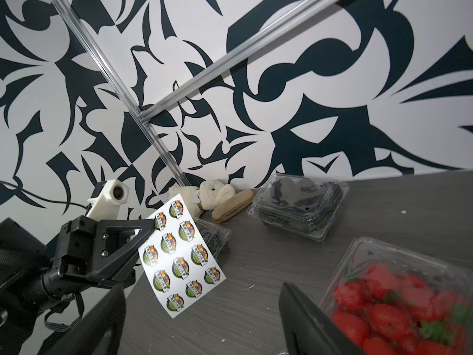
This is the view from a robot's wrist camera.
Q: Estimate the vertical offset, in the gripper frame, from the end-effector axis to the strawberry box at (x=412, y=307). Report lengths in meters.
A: Down: 0.17 meters.
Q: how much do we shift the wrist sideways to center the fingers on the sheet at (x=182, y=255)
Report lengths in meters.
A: Left: 0.03 meters.
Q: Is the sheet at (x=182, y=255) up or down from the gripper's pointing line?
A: Down.
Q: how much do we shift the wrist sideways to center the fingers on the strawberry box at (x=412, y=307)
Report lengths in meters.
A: Right: 0.27 meters.
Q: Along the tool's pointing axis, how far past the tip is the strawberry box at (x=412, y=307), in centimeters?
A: Approximately 11 centimeters.
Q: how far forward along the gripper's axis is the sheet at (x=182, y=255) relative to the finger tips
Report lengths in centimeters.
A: Approximately 10 centimeters.
